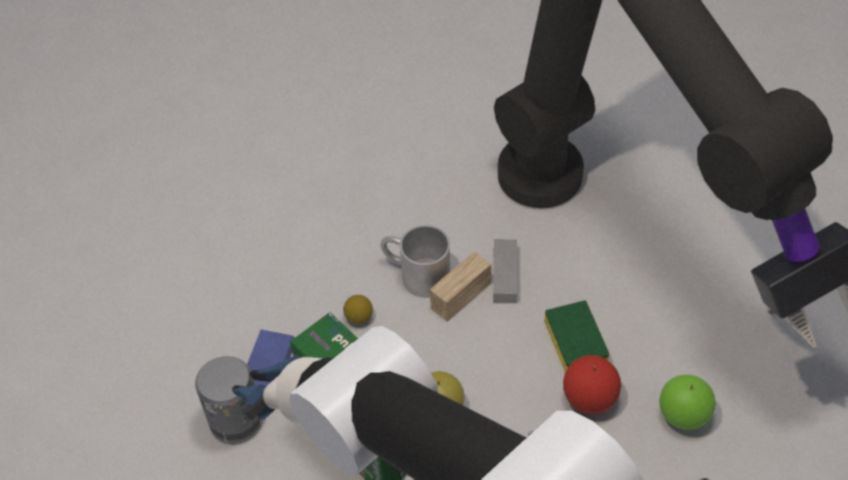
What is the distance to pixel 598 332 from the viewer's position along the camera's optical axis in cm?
164.5

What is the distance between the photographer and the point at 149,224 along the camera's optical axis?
1827mm

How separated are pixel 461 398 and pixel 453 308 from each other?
163 mm

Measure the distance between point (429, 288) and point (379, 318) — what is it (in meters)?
0.084

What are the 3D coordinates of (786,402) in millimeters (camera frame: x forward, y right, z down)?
(1599, 490, 220)

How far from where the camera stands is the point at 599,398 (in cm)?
154.9

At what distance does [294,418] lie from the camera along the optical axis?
114.5 cm

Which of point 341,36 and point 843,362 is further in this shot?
point 341,36

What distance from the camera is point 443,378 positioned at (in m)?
1.569

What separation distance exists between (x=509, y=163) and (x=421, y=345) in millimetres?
339

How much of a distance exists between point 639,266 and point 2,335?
3.060 ft

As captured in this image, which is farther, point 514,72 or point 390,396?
point 514,72

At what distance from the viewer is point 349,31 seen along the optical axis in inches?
81.90

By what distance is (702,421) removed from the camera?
1.541m

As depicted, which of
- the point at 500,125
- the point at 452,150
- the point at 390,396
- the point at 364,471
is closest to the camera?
the point at 390,396

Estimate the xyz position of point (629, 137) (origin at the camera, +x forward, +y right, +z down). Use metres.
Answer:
(1.904, 0.331, -0.165)

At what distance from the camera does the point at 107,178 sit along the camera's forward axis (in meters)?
1.888

